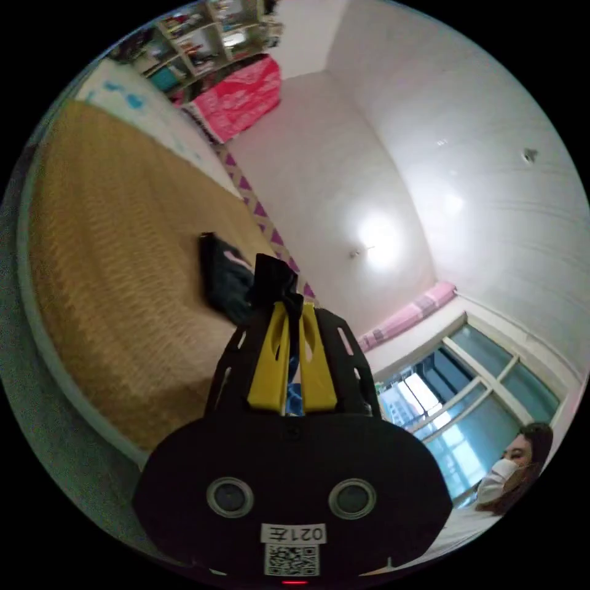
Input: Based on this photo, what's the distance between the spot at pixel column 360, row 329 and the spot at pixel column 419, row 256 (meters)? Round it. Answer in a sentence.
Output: The direct distance between the spot at pixel column 360, row 329 and the spot at pixel column 419, row 256 works out to 1.3 m.
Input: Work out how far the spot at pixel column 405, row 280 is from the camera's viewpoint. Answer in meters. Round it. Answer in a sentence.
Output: The z-distance from the camera to the spot at pixel column 405, row 280 is 2.1 m.
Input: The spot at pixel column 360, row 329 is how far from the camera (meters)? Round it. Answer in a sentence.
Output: The depth at the spot at pixel column 360, row 329 is 2.4 m.
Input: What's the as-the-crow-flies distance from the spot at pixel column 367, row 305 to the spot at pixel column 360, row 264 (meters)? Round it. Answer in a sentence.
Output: A straight line from the spot at pixel column 367, row 305 to the spot at pixel column 360, row 264 would be 0.6 m long.
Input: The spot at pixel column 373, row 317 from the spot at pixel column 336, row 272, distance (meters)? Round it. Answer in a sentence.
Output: From the spot at pixel column 373, row 317 to the spot at pixel column 336, row 272 it is 0.9 m.
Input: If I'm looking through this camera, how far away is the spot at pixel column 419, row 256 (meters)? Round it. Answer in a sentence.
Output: The spot at pixel column 419, row 256 appears at a camera distance of 2.0 m.
